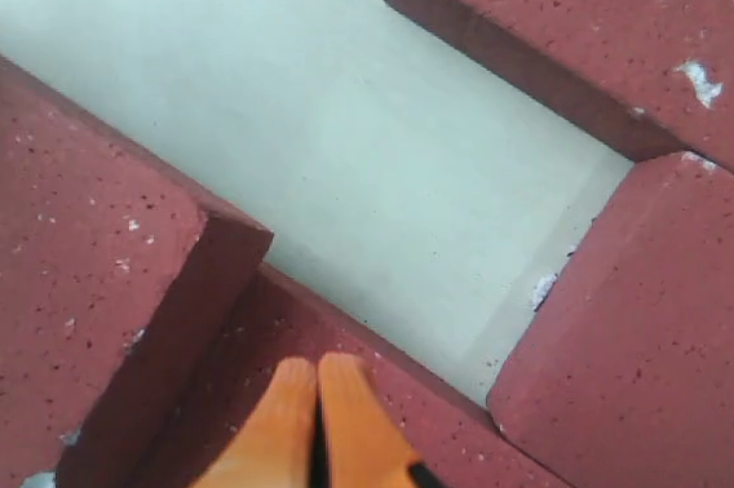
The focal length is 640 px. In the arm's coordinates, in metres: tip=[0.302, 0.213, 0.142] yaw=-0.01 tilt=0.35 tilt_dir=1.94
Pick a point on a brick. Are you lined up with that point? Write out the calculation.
Brick: pixel (62, 243)
Spot straight below the gripper: (362, 301)
Error right in the image ≈ -0.079 m
Error up in the image ≈ 0.026 m
Image right, in the arm's axes = (cos(yaw), sin(yaw)) = (cos(-0.01), sin(-0.01)) = (1.000, -0.010)
Image up, in the arm's axes = (-sin(yaw), cos(yaw)) = (0.010, 1.000)
Move = error right × image right + error up × image up = -0.079 × (1.000, -0.010) + 0.026 × (0.010, 1.000) = (-0.079, 0.027) m
Target = tip + move = (0.302, 0.213) + (-0.079, 0.027) = (0.223, 0.240) m
Length of the move = √((-0.079)² + 0.027²) = 0.083 m
Lined up (within 0.02 m)? 0.083 ≥ 0.02, so no
